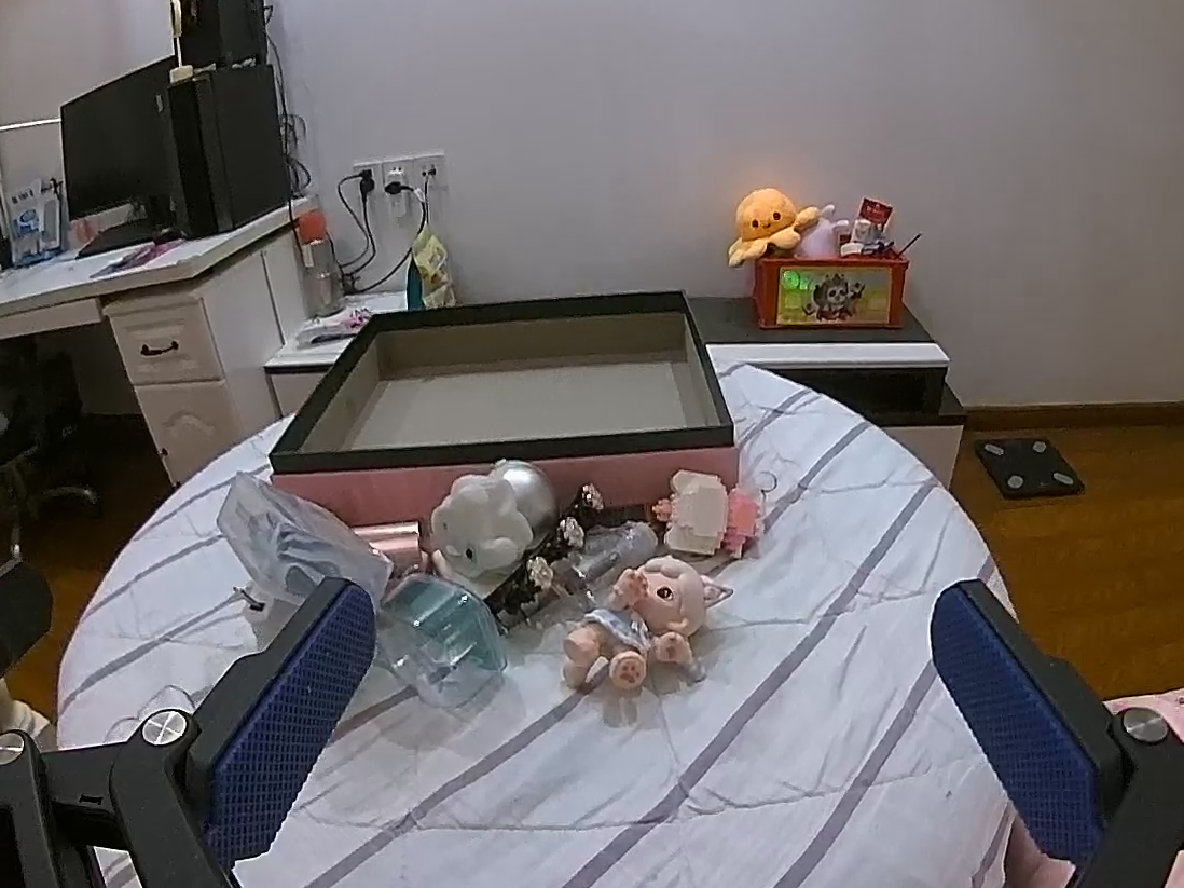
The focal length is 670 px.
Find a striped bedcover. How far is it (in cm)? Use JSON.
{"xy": [767, 854], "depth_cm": 20.1}
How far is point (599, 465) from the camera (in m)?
0.369
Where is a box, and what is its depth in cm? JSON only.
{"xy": [838, 294], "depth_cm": 138.4}
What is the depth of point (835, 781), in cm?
22.6
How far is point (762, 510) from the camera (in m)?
0.360
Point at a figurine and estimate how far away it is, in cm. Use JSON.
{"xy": [767, 220], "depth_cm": 136.0}
